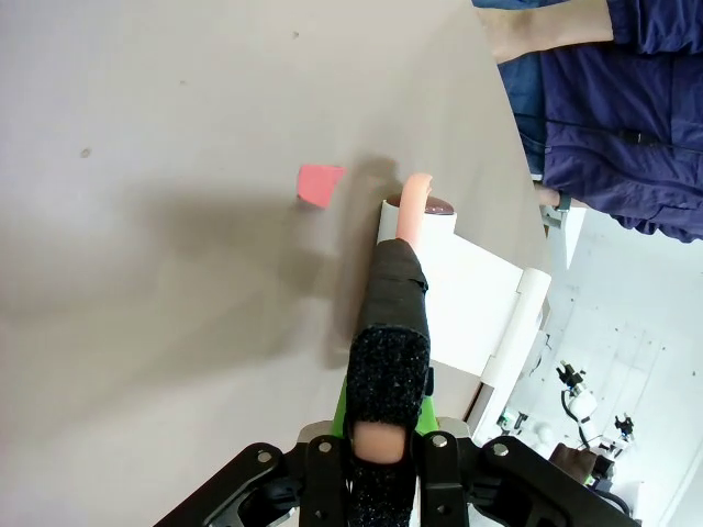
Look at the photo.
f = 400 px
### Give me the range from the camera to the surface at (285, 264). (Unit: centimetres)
around 18.6 centimetres

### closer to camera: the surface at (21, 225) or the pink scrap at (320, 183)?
the surface at (21, 225)

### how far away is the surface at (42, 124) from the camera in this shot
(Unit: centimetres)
around 8.4 centimetres

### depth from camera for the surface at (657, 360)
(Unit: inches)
around 122.6 inches

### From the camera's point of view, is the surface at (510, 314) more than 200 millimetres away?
yep

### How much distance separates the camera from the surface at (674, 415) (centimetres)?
around 282.2 centimetres

